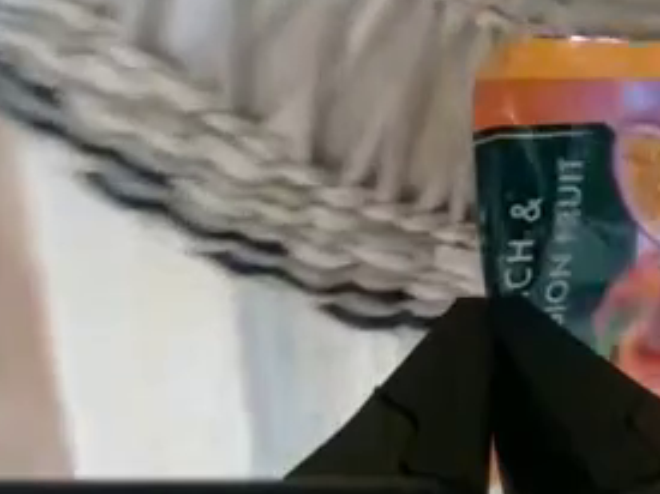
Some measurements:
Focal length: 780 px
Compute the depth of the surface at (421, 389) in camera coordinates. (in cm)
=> 7.6
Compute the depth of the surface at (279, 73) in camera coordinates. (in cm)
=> 14.6
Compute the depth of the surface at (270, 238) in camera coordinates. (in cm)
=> 15.9
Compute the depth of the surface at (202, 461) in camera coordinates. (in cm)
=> 19.0
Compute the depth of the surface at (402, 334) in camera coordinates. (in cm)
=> 16.5
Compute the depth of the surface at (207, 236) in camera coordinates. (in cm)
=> 16.3
